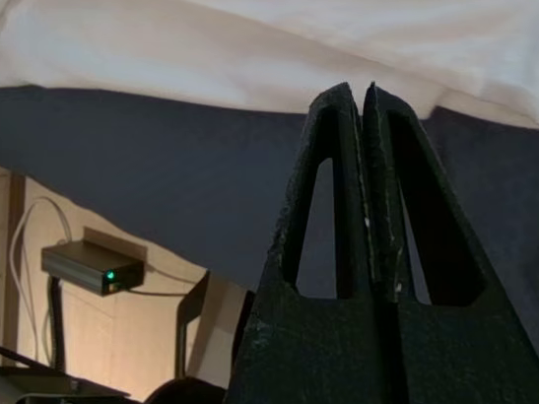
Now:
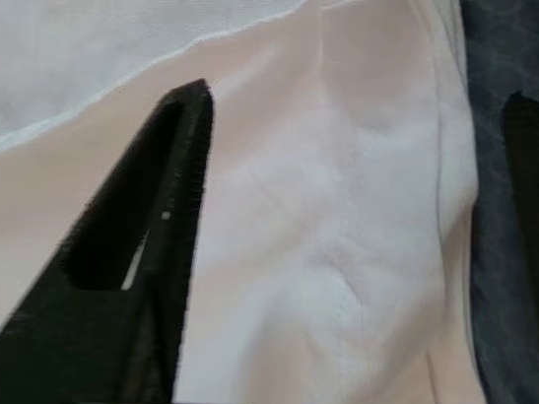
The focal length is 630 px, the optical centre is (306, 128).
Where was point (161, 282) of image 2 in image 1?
on the gripper
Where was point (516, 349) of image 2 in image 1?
out of view
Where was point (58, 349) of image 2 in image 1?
on the gripper
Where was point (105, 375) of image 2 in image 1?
on the gripper
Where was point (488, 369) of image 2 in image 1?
out of view
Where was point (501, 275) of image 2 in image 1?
out of view
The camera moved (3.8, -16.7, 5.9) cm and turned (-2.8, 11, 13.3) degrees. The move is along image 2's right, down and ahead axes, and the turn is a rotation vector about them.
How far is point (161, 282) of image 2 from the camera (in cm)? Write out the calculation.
Same point in image 1: it moves with the camera, so can't triangulate
Estimated depth ≈ 7.9 cm
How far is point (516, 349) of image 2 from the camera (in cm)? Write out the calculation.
Same point in image 1: out of view, so can't triangulate
Estimated depth ≈ 14.6 cm
